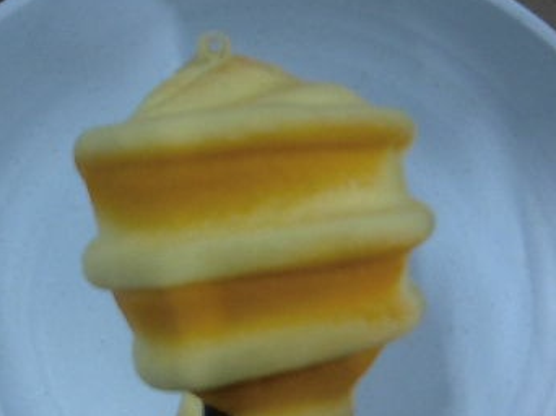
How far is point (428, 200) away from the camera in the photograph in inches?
7.84

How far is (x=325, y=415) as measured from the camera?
121 millimetres

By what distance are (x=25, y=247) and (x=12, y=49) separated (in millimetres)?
56

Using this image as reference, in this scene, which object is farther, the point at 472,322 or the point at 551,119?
the point at 472,322

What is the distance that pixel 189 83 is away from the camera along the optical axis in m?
0.123

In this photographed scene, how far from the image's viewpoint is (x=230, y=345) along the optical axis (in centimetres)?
11.6

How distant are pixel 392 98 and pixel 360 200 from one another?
77 millimetres

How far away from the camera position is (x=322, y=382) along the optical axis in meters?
0.121

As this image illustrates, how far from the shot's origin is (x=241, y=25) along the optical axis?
179 millimetres

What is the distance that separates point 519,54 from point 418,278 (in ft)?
0.207

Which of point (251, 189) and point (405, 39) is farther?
point (405, 39)

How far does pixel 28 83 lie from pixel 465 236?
0.117 meters

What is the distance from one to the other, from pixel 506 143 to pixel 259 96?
0.096 m

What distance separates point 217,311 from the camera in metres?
0.116

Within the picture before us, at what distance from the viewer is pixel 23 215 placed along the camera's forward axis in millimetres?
191

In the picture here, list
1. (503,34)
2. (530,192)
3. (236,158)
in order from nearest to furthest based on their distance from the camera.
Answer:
1. (236,158)
2. (503,34)
3. (530,192)

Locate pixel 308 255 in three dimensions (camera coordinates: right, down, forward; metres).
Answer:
(0.004, 0.007, 0.116)

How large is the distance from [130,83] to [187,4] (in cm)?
2.5

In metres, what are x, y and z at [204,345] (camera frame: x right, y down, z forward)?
(-0.011, 0.021, 0.116)

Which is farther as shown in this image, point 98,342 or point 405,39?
point 98,342

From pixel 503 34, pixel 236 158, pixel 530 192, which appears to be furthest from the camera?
pixel 530 192

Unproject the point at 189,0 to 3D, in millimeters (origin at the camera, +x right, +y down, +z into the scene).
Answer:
(-20, -48, 171)

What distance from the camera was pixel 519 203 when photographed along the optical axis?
0.657ft
